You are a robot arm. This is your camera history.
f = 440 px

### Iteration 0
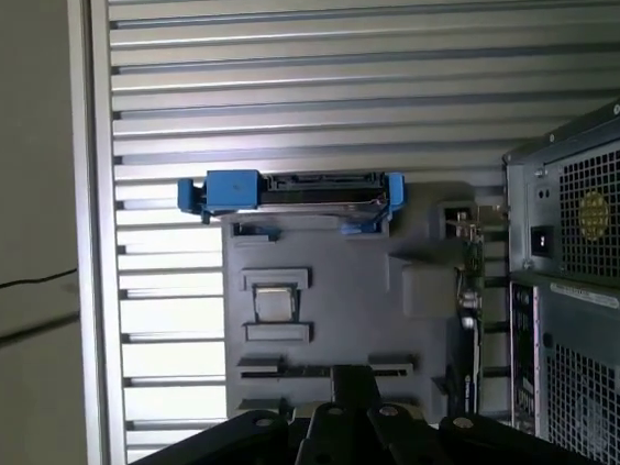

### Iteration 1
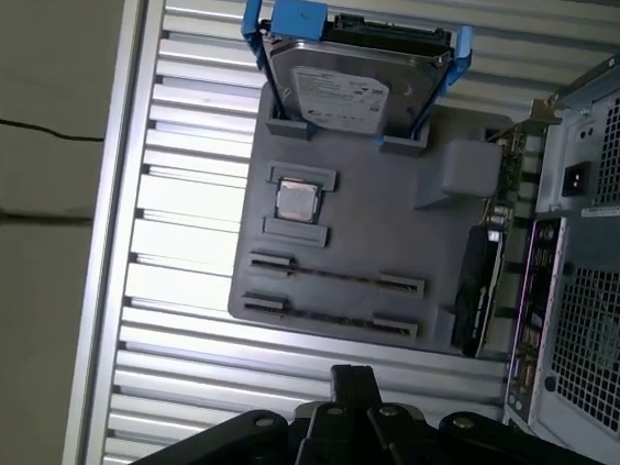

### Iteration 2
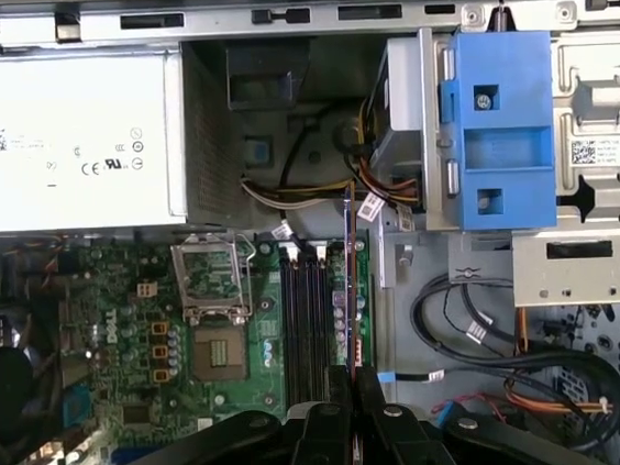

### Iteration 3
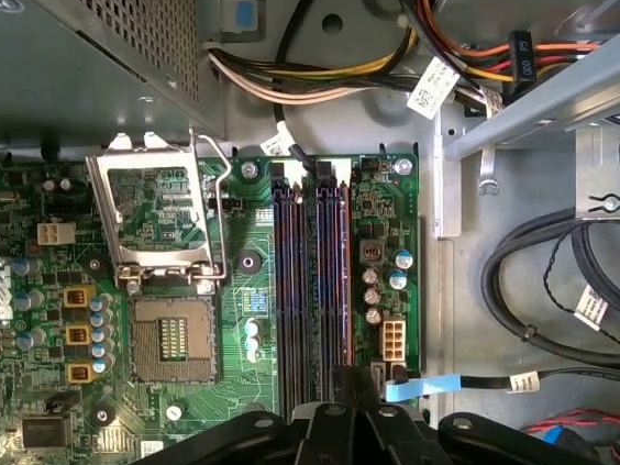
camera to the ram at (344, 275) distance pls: 19.5 cm
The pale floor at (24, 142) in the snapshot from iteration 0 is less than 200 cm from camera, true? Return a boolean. True
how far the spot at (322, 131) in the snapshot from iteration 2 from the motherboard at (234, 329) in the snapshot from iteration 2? 16.9 cm
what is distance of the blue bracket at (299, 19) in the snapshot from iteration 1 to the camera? 22.0 cm
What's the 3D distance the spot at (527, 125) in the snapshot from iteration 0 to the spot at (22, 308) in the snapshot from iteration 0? 133.7 cm
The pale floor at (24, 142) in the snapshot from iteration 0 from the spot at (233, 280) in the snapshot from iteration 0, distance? 116.6 cm
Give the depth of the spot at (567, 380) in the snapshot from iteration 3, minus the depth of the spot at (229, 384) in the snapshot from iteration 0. -16.2 cm
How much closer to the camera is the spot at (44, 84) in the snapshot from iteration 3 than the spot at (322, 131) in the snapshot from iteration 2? 22.2 cm
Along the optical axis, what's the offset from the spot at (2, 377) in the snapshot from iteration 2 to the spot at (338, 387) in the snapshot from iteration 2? -10.2 cm
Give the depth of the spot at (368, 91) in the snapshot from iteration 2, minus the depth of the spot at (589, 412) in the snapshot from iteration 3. 9.7 cm
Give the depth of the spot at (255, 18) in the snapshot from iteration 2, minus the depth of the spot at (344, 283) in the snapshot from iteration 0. -18.5 cm
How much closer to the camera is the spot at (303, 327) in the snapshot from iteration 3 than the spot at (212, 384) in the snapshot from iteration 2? 13.6 cm
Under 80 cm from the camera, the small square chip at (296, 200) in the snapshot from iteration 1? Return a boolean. True
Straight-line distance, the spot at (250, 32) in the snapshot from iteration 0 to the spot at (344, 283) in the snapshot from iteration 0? 23.3 cm
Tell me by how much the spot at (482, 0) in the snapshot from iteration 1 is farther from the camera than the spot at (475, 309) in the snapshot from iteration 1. 7.8 cm
